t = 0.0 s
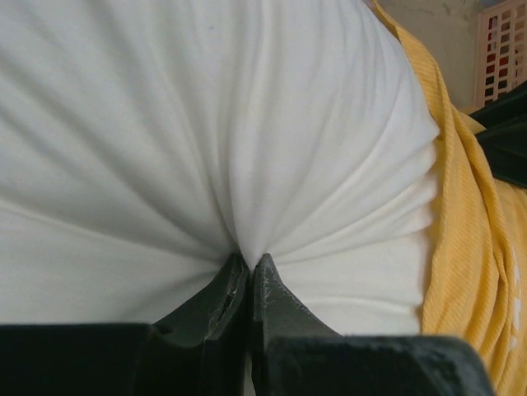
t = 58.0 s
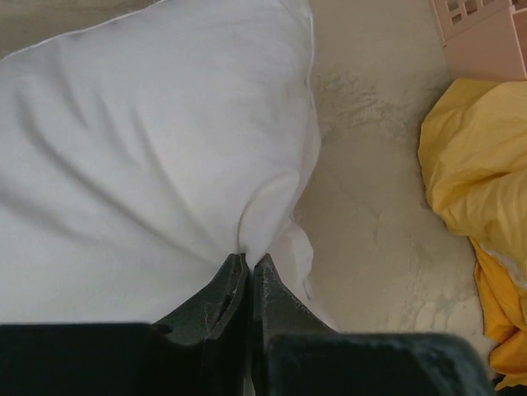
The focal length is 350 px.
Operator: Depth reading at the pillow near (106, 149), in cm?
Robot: 21.0
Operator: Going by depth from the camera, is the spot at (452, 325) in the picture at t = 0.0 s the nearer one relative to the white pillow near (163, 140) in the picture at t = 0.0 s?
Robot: no
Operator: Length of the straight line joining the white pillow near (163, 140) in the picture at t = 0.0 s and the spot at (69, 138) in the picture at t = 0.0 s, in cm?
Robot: 3.2
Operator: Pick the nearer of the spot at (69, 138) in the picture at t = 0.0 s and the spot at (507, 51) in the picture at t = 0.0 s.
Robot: spot at (69, 138) in the picture at t = 0.0 s
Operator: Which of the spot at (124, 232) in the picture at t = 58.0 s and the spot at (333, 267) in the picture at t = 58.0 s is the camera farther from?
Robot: spot at (333, 267) in the picture at t = 58.0 s
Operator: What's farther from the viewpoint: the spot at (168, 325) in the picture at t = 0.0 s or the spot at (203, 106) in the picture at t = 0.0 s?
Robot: spot at (203, 106) in the picture at t = 0.0 s
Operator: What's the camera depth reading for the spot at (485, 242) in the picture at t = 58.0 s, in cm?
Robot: 36.0
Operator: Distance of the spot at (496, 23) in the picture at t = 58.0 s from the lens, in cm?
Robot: 33.6
